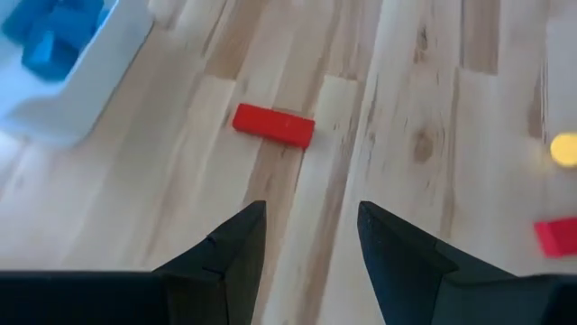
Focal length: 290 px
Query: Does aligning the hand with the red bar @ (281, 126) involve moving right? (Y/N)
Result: N
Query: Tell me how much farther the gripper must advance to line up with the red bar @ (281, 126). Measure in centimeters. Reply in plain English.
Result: Looking down the gripper's axis, the fingertips are behind the red bar @ (281, 126) by 17.5 cm.
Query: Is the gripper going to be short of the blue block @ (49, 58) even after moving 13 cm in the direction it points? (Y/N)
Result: Y
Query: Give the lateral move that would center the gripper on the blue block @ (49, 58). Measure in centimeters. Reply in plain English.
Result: Lining my fingers up with the blue block @ (49, 58) takes a sideways move of 24.6 cm left.
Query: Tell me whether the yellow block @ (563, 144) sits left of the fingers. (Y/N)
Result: N
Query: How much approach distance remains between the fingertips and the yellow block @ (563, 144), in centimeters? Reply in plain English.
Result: The gripper's remaining advance to be level with the yellow block @ (563, 144) is 16.0 cm.
